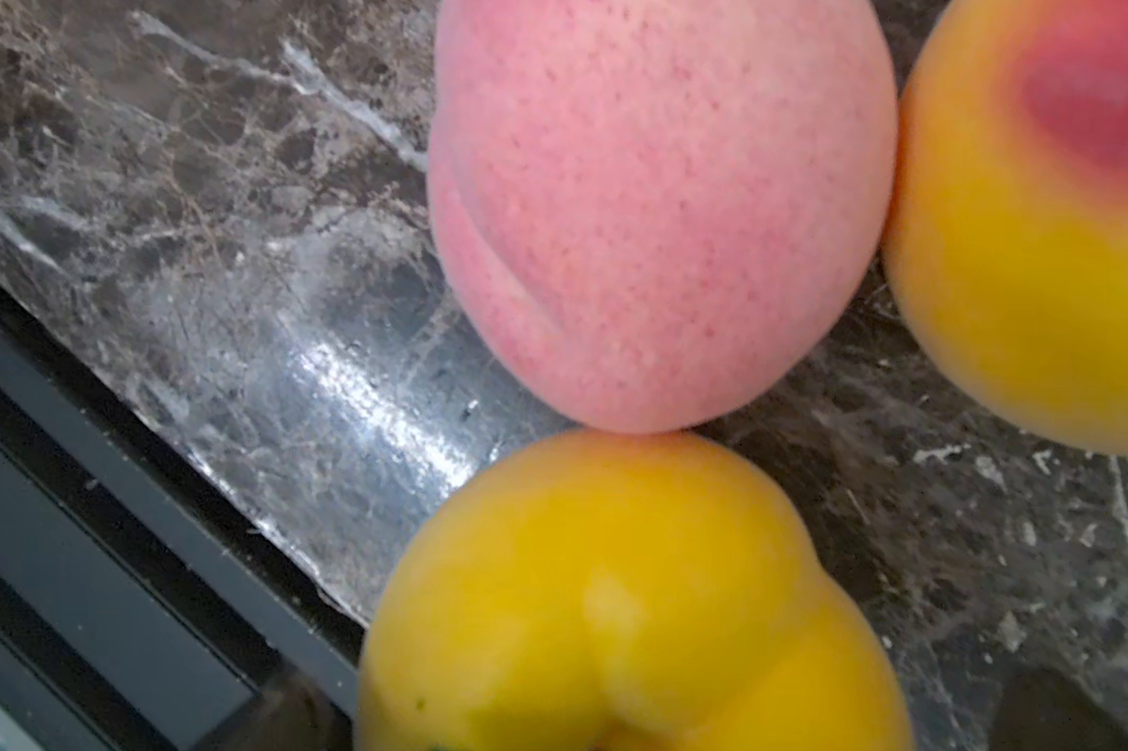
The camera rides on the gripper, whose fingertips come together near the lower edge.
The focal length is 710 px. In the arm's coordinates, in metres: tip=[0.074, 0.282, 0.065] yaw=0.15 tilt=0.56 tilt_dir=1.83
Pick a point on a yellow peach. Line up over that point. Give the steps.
Yellow peach: at (617, 588)
Spot straight below the gripper: (667, 708)
Offset right in the image ≈ -0.006 m
Offset up in the image ≈ 0.017 m
Image right, in the arm's axes = (cos(yaw), sin(yaw)) = (cos(0.15), sin(0.15)) = (0.989, 0.149)
Image up, in the arm's axes = (-sin(yaw), cos(yaw)) = (-0.149, 0.989)
Move = offset right * image right + offset up * image up = -0.006 * (0.989, 0.149) + 0.017 * (-0.149, 0.989) = (-0.008, 0.016) m
Target = tip + move = (0.074, 0.282) + (-0.008, 0.016) = (0.066, 0.298) m
Length of the move = sqrt((-0.008)^2 + 0.016^2) = 0.018 m
Lined up before moving (within 0.02 m)? 0.018 < 0.02, so yes
